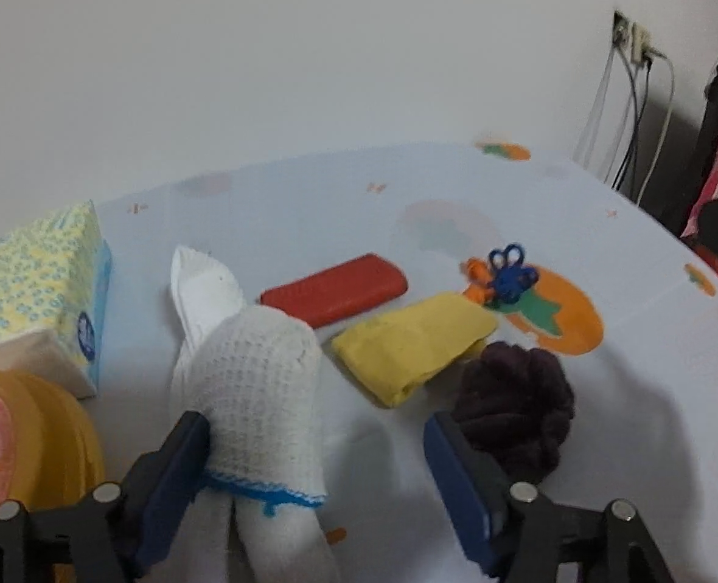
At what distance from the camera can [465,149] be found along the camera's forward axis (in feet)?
1.430

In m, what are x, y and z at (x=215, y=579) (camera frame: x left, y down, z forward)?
(0.037, 0.079, 0.074)

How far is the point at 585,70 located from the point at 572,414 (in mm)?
609

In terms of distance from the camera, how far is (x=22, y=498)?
0.189ft

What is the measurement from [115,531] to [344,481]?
0.297 feet

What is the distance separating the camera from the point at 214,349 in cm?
11.2

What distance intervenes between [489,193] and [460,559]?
31.6cm

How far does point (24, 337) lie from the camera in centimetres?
10.5

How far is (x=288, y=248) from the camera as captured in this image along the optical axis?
244mm

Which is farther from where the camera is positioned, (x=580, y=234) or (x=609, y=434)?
(x=580, y=234)

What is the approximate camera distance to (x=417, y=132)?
42.1cm

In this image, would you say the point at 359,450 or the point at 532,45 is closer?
the point at 359,450

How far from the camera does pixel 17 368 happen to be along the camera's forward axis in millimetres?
106

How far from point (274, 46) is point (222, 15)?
6.0 centimetres

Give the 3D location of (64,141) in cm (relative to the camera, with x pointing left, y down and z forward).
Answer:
(26.5, -14.9, 24.4)

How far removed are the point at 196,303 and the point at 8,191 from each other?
0.992ft

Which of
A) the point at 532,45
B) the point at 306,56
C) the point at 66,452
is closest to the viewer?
the point at 66,452

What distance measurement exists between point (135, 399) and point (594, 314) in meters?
0.272

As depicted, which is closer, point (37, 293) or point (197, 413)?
point (197, 413)

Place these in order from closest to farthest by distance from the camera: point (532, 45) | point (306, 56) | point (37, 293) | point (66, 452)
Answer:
point (66, 452) → point (37, 293) → point (306, 56) → point (532, 45)

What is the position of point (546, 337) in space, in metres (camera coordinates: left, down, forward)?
(-0.108, 0.024, 0.193)

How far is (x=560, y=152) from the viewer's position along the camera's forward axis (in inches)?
21.79

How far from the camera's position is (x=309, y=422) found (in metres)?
0.105
